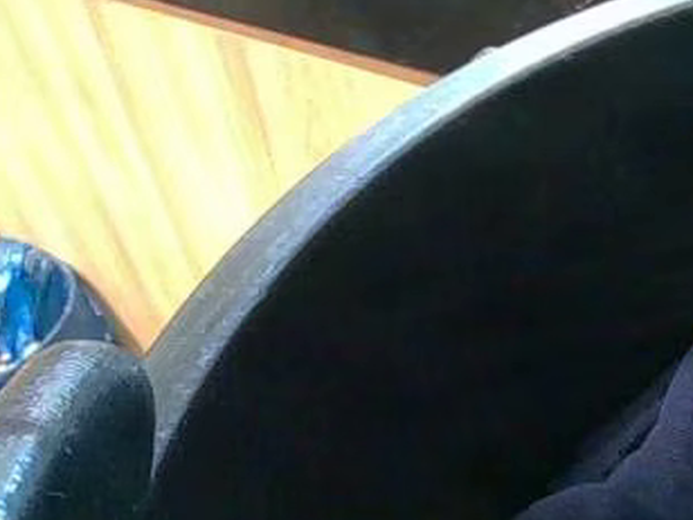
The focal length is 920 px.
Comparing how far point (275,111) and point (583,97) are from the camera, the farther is point (275,111).
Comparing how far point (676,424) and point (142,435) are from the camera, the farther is point (676,424).
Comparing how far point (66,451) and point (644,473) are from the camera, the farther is point (644,473).
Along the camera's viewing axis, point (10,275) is 101.3 cm out.
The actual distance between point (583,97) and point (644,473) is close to 9.1 cm.
